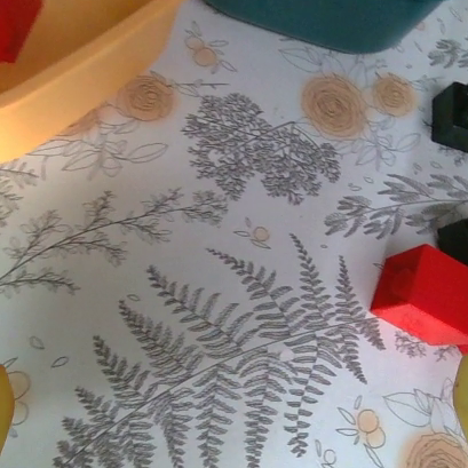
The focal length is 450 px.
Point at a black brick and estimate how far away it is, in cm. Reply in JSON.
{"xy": [466, 117], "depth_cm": 24.5}
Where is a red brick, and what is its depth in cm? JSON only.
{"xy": [430, 294], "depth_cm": 19.7}
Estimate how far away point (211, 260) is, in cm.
20.9
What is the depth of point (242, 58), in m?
0.248
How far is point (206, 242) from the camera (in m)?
0.212
